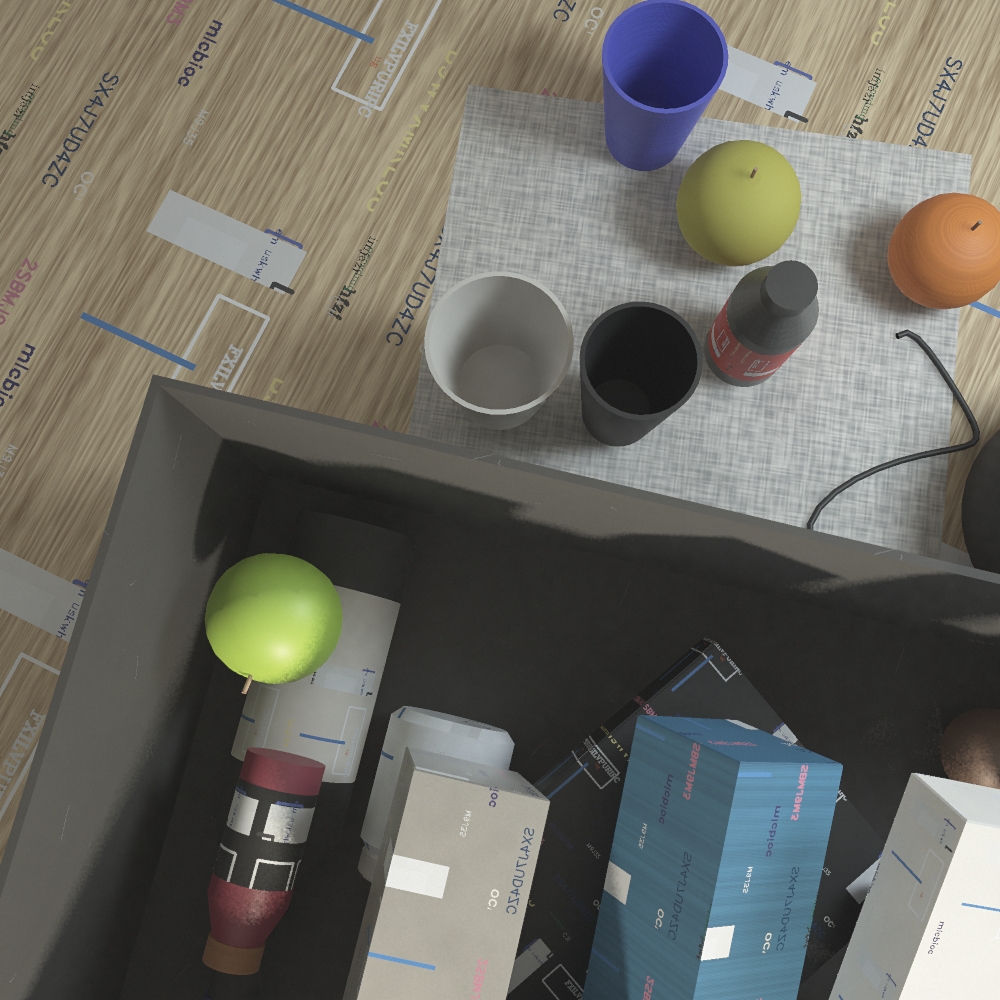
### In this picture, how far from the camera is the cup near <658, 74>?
About 26.9 inches.

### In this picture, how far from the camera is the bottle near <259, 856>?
About 20.2 inches.

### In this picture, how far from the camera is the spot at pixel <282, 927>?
About 24.4 inches.

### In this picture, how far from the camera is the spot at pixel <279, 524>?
About 26.0 inches.

